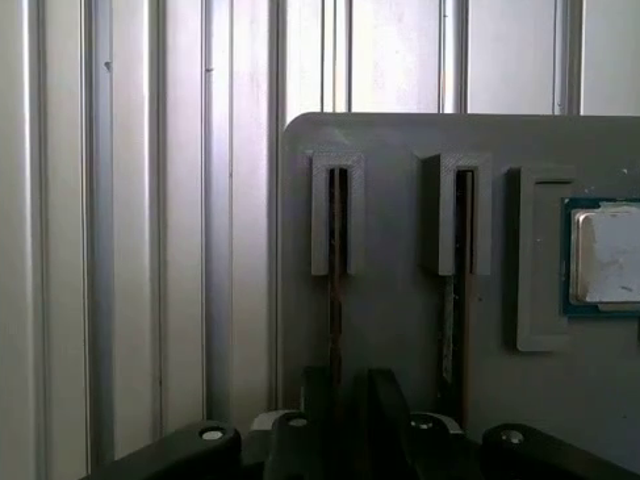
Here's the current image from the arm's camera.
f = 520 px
Q: The spot at [220, 13] is how far from the camera, in centimeters?
A: Estimated at 16.8 cm.
Q: Tell me how far into the scene the spot at [12, 86] sits, measured from the camera. Answer in centimeters.
A: The spot at [12, 86] sits about 16.8 cm away.
Q: How far off is the spot at [617, 208] from whoever took this picture, in centimeters?
A: Somewhere near 15.8 cm.
Q: I'd like the distance from the camera to the square silver CPU chip at [617, 255]. Answer in centimeters.
A: It's about 15.9 cm away.
Q: What is the distance between the camera and the grey holder plate at [417, 140], in centimeters?
A: Around 16.5 cm.
